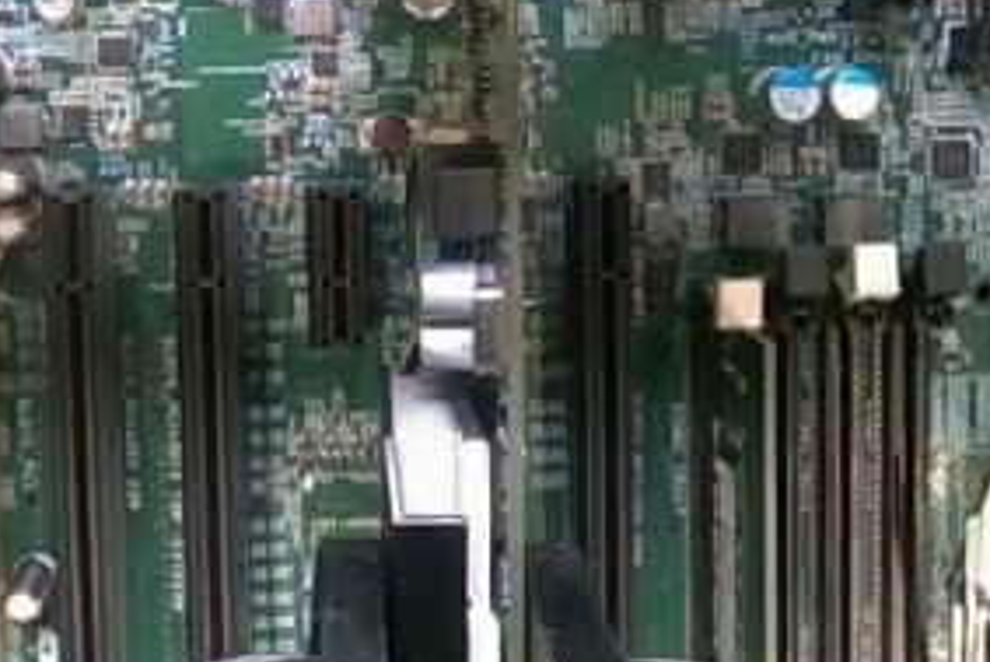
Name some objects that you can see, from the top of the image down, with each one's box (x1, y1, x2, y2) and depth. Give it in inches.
- blue silver capacitor: [756, 67, 826, 126], 8.2 in
- black memory slot: [563, 179, 637, 641], 8.2 in
- black expansion slot: [304, 186, 371, 350], 8.3 in

